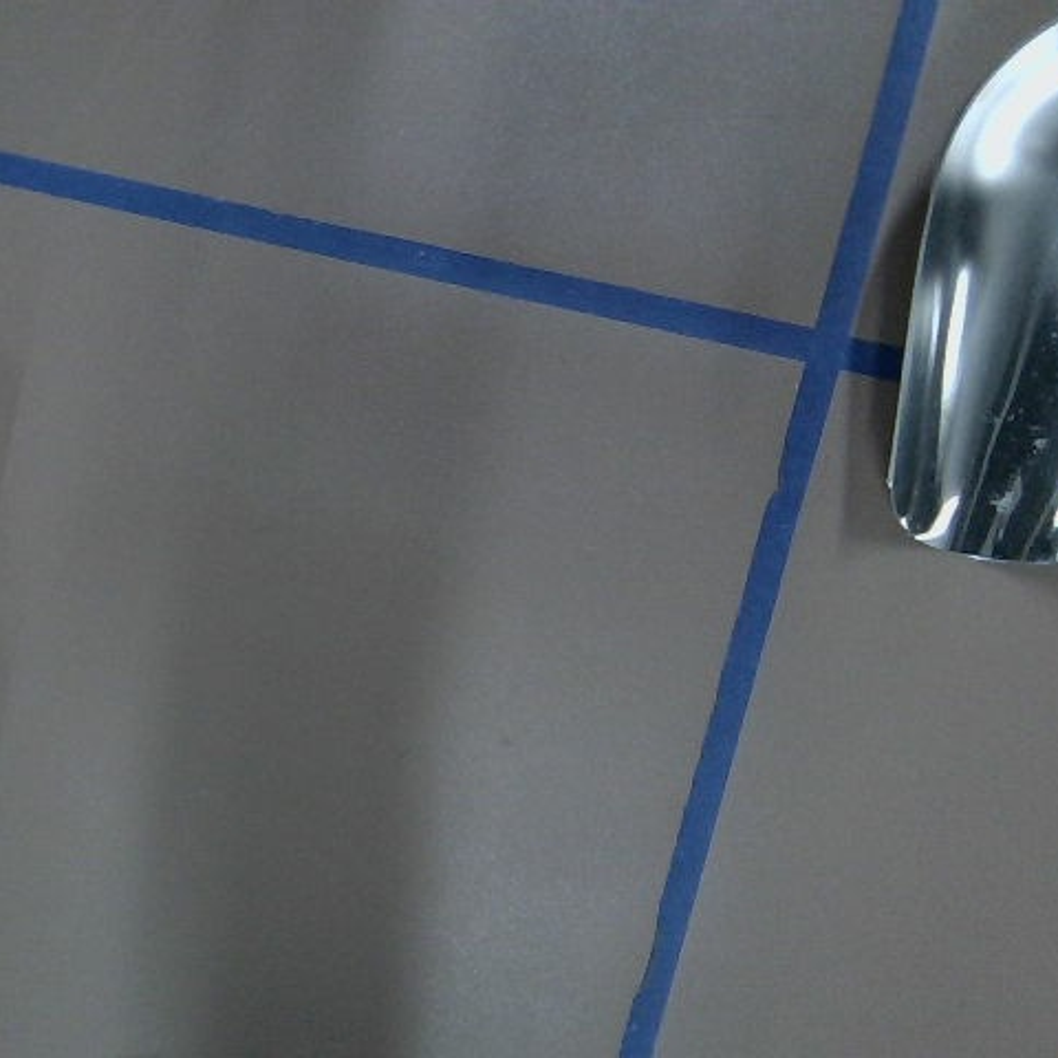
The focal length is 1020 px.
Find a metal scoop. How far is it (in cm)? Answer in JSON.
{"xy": [990, 457], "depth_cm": 27.8}
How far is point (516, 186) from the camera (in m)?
0.305
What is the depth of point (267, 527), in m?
0.320
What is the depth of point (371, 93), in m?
0.309
